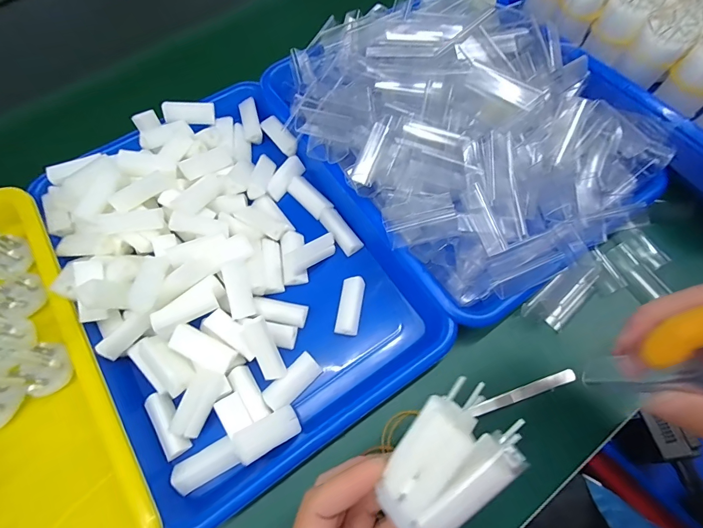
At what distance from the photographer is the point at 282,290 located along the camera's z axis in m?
0.311

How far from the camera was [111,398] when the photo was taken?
25.8 cm

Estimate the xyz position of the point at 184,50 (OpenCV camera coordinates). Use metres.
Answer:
(-0.791, -1.008, 1.759)

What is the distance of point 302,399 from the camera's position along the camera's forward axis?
27.3 centimetres

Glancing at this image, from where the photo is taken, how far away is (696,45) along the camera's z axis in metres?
0.306

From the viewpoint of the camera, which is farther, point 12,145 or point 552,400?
point 12,145

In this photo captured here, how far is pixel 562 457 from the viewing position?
0.269 metres

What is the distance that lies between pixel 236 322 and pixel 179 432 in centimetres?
8.3

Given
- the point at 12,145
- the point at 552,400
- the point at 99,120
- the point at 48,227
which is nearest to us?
the point at 552,400

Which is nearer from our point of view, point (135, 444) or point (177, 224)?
point (135, 444)

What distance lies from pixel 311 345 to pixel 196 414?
0.093 meters

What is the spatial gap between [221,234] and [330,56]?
0.697 ft

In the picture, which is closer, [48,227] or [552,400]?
[552,400]

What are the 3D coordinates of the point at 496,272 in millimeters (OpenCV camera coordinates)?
(118, 7, 301)

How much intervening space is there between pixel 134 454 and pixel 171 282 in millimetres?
115

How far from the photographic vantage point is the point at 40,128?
4.356ft

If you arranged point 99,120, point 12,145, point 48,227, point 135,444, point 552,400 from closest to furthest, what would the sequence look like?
point 135,444
point 552,400
point 48,227
point 12,145
point 99,120

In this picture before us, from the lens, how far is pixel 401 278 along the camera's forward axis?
0.310 metres

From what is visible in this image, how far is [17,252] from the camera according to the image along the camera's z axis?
312mm

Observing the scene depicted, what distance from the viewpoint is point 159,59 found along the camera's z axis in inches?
67.48

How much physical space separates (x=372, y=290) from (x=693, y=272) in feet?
0.909

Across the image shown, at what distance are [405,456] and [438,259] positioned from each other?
15.9 centimetres

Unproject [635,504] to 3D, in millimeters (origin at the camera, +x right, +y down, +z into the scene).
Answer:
(371, 313, 483)
